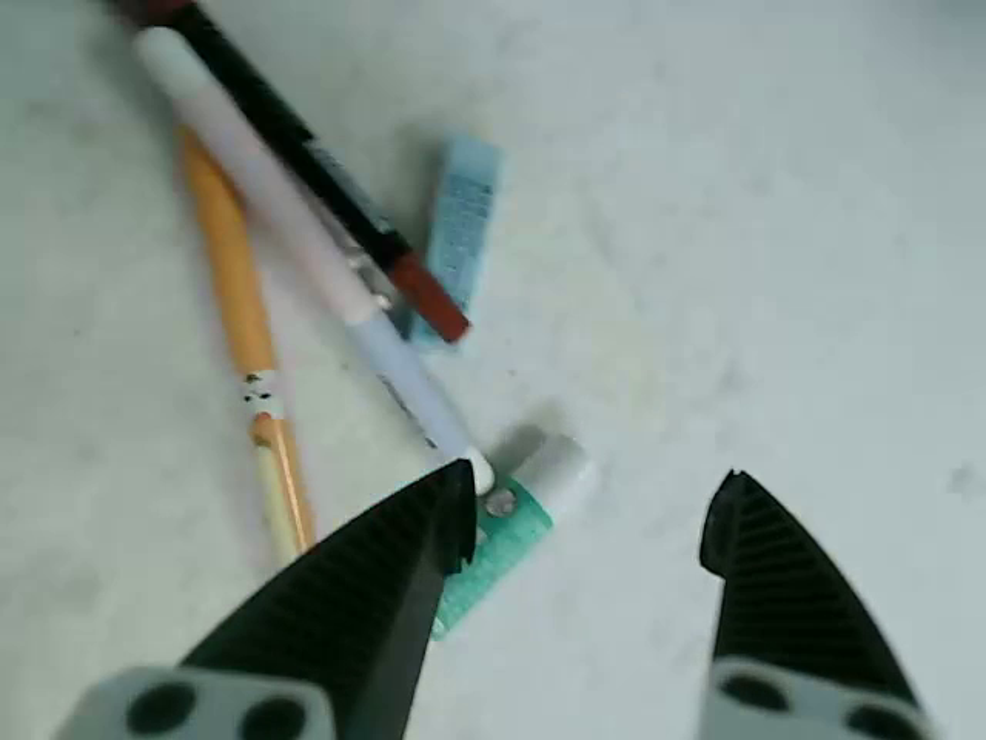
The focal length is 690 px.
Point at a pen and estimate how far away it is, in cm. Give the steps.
Pixel: (221, 216)
Endpoints: (229, 347), (269, 337)
Apparent size = √((269 − 229)² + (347 − 337)²) = 41 px
True size ≈ 1.0 cm
Distance from the camera = focal length × true size ÷ apparent size = 690 × 1.0 ÷ 41 = 16.8 cm
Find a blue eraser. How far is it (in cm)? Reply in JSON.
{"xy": [470, 173], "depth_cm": 18.8}
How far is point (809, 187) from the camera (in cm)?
24.9
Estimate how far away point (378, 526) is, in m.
0.110
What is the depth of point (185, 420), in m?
0.179
